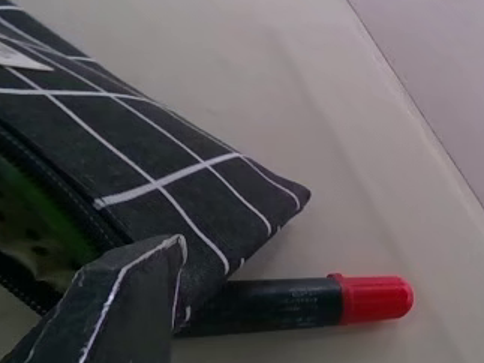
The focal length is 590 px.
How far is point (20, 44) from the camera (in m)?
0.200
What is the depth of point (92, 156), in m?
0.150
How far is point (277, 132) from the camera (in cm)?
25.2
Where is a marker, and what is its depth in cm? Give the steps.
Position in the image: (295, 303)
Endpoints: (294, 279), (297, 328)
Apparent size = √((297 - 294)² + (328 - 279)²) = 49 px
Physical size ≈ 1.6 cm
Depth = focal length · physical size / apparent size = 590 · 1.6 / 49 = 19.3 cm
